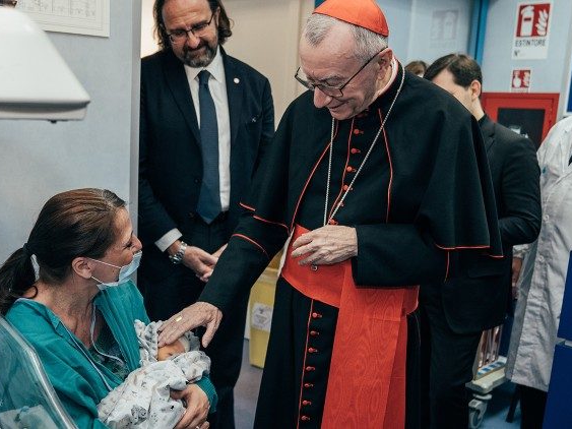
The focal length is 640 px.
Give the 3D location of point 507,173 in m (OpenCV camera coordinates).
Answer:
(0.82, -0.15, 2.35)

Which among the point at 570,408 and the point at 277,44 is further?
the point at 277,44

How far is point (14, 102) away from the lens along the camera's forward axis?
0.88 meters

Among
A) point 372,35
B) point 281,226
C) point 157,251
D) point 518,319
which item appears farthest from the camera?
point 518,319

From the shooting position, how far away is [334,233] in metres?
1.46

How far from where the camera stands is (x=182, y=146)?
7.25 ft

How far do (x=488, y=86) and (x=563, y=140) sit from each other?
215 centimetres

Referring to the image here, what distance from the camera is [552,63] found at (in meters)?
4.32

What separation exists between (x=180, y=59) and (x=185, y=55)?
0.05 metres

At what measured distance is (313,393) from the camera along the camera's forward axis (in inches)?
64.7

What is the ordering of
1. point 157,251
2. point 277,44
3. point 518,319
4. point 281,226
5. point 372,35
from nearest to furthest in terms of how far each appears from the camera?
point 372,35, point 281,226, point 157,251, point 518,319, point 277,44

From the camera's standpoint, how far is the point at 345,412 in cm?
160

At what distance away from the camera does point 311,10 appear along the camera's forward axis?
3636 millimetres

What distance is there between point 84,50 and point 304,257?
0.92 m

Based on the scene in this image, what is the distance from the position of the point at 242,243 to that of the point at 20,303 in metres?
0.54

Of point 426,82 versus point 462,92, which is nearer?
point 426,82

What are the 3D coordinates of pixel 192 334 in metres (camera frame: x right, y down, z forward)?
(-0.25, 0.32, 1.73)

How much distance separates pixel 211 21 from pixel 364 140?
89cm

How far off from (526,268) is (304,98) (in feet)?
5.11

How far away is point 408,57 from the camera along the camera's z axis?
14.5 feet

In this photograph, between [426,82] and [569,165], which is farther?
[569,165]

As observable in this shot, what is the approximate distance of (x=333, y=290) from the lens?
159 centimetres

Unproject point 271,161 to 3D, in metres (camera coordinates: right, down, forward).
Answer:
(-0.04, -0.14, 1.73)
